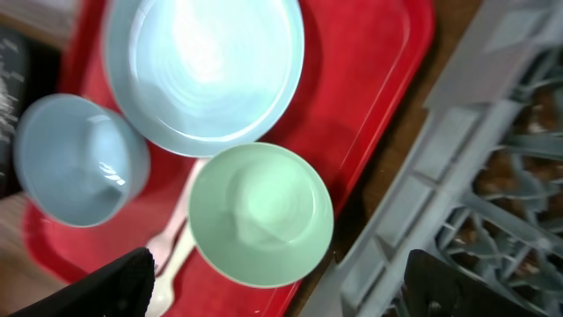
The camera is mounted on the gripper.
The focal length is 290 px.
What's the extra depth of the surface at (513, 66) beyond the surface at (148, 296)? 5 centimetres
Could you figure out which of the surface at (537, 33) and the surface at (370, 18) is farther away? the surface at (370, 18)
The surface at (483, 121) closer than 7.7 centimetres to the lens? (Y/N) N
From the camera, how far is the surface at (339, 214)? 25 centimetres
Kindly provide the distance between the surface at (483, 121) and the surface at (517, 201). 12 centimetres
How far are the surface at (339, 214) and the surface at (513, 66) from each other? 16 centimetres
Estimate depth: the surface at (517, 201). 22 centimetres
